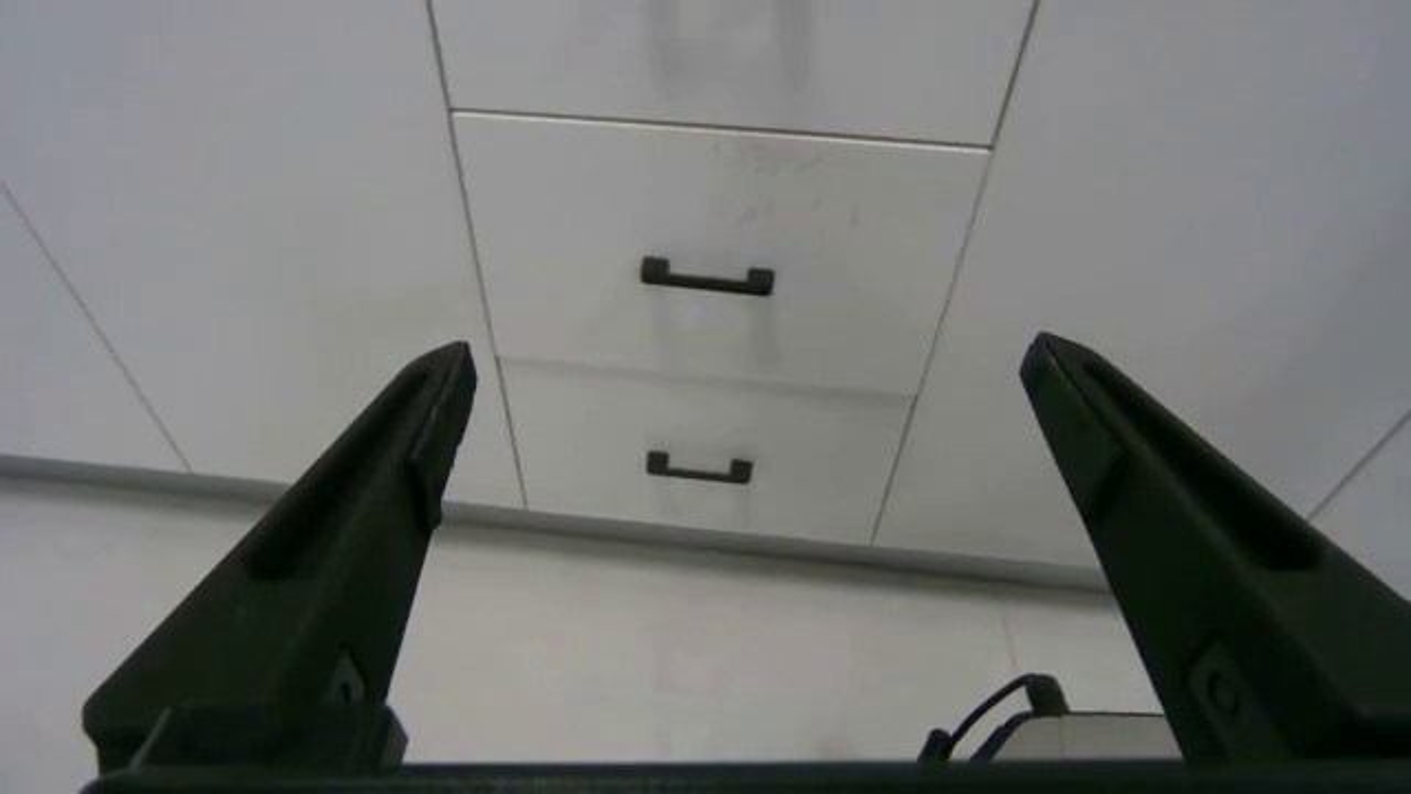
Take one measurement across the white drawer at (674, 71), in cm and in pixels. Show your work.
Physical span: about 36.6 cm
Edges: (446, 71), (1010, 71)
Apparent span = 1010 - 446 = 564 px
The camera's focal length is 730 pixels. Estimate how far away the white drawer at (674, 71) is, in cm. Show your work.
Depth = focal length * physical span / apparent span = 730 * 36.6 / 564 = 47.4 cm
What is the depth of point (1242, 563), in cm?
8.1
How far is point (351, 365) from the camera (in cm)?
66.1
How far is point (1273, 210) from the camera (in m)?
0.49
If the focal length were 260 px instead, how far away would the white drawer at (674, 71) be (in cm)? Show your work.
Depth = focal length * physical span / apparent span = 260 * 36.6 / 564 = 16.9 cm
